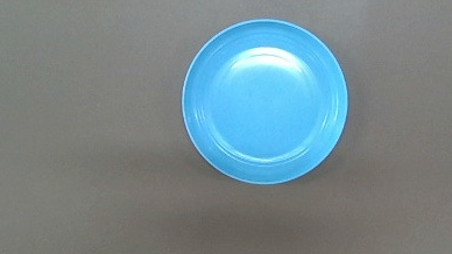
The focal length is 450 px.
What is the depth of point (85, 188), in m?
0.576
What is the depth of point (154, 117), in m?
0.563
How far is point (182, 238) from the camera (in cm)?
59.0
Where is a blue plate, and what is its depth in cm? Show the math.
Position in the image: (266, 89)
Endpoints: (182, 101), (347, 101)
Size in the image = 347 - 182 = 165 px
Actual size ≈ 19.7 cm
Distance = focal length * actual size / size in the image = 450 * 19.7 / 165 = 53.7 cm
